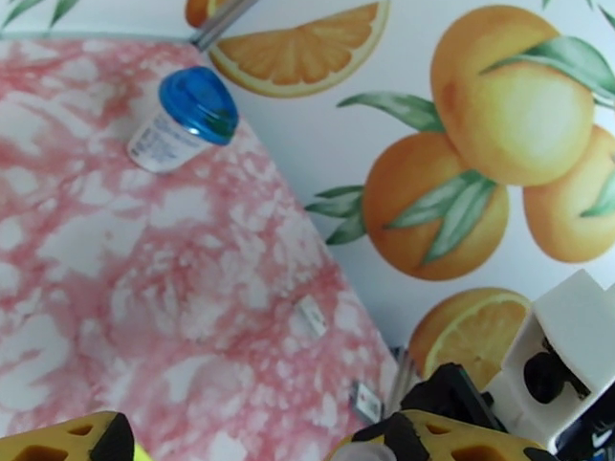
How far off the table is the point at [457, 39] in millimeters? 375 millimeters
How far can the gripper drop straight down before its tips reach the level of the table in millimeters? 233 millimeters
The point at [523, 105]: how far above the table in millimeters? 412 millimeters
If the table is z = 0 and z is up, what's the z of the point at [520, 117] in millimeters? 397 millimeters
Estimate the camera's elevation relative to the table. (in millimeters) 301 millimeters
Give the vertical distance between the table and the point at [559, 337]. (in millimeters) 302 millimeters
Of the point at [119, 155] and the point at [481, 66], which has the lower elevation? The point at [119, 155]
